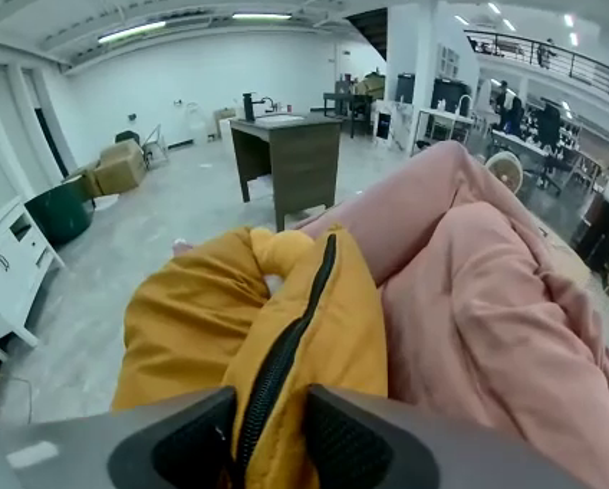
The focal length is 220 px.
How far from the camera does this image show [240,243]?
43.5cm

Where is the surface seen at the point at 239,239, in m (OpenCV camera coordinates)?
(-0.137, -0.013, 0.445)

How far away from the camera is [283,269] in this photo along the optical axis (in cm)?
39.1

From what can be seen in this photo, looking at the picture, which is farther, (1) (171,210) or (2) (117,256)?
(1) (171,210)

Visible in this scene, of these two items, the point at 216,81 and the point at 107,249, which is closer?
the point at 107,249

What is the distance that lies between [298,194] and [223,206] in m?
0.94

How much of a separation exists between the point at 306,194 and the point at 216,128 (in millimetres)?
4889

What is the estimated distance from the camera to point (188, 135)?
475.8cm

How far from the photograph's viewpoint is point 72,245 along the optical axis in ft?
5.39

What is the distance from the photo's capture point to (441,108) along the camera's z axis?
3.00 meters

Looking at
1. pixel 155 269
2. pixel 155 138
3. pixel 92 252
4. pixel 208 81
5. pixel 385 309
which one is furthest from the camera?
pixel 208 81

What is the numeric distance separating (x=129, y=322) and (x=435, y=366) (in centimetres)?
52.4

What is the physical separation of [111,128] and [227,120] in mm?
3327

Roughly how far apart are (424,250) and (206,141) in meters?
5.84

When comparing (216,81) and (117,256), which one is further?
(216,81)

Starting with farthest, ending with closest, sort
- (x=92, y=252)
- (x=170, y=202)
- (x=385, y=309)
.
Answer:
(x=170, y=202)
(x=92, y=252)
(x=385, y=309)

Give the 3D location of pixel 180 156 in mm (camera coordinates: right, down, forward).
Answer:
(-2534, -1953, 4046)

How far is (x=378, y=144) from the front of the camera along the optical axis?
3882mm

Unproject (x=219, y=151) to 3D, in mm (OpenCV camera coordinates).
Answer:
(-1581, -1828, 3885)

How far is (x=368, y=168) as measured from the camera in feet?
9.28

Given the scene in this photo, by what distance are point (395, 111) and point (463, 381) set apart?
4157 mm

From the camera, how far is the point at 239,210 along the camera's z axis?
1931 millimetres

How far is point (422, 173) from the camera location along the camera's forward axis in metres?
0.32
